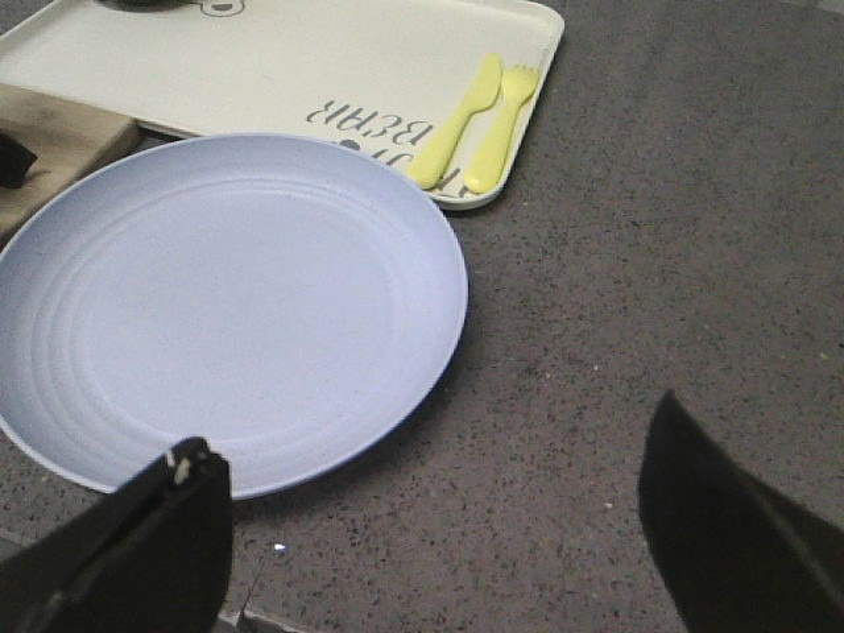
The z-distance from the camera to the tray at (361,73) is 48.2 centimetres.
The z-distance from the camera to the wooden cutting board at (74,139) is 39.7 centimetres.
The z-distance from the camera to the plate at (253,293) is 34.4 centimetres.
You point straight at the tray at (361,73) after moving 4.8 centimetres left and 6.0 centimetres up.
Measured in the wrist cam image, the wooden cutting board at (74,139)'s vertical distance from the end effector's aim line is 2.4 centimetres up.
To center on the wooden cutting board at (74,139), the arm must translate left.
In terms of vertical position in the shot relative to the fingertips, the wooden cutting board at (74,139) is further up.
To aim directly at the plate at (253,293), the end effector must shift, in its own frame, down.
